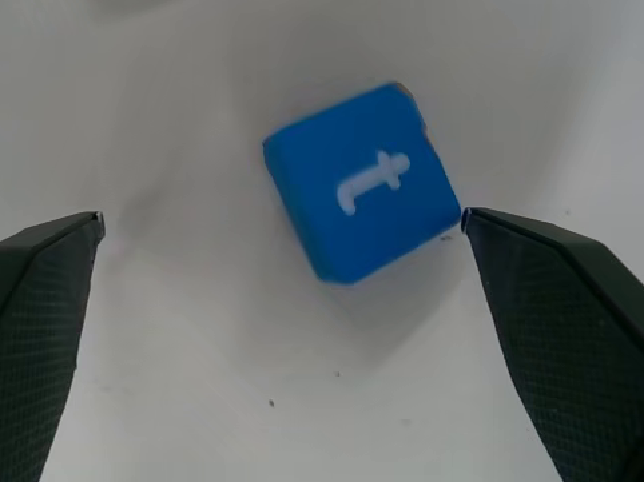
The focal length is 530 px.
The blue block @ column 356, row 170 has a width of 34 mm.
